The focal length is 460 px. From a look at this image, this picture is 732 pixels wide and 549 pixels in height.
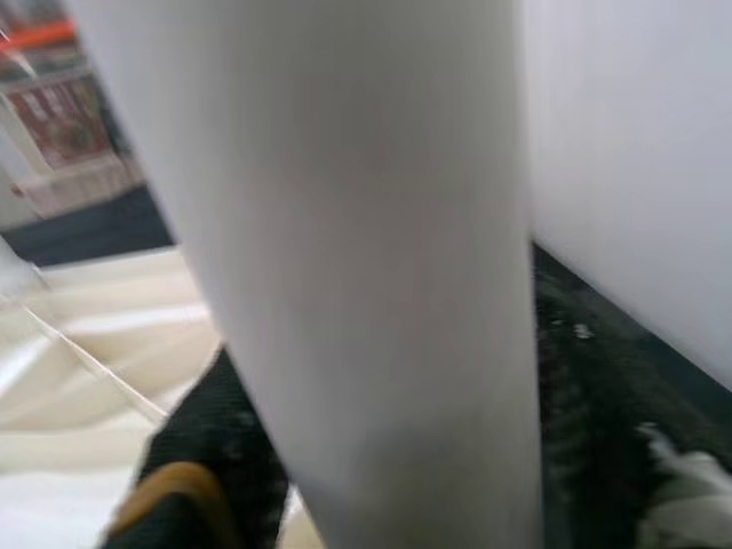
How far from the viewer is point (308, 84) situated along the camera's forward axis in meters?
0.045

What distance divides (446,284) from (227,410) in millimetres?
34

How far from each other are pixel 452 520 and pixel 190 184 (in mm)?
54

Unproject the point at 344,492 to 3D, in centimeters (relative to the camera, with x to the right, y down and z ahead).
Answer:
(-0.3, 3.0, 6.0)

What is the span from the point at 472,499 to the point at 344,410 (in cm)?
2.2

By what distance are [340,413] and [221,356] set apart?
0.086 feet

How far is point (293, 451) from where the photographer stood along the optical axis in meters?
0.061

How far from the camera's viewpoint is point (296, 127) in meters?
0.046

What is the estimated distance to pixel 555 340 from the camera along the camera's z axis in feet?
0.224

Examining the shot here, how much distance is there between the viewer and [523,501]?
6.4cm

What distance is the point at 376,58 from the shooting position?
0.044 m

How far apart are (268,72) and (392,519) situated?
0.184 ft

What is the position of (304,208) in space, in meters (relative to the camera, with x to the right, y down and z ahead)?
(-0.007, -0.006, 0.050)

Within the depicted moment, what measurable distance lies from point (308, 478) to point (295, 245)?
3.3 cm

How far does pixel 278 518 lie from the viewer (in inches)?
2.57

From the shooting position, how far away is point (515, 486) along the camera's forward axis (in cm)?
6.3

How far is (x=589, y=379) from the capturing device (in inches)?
2.48

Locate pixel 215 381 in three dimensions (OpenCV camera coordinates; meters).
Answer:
(-0.022, 0.017, 0.067)
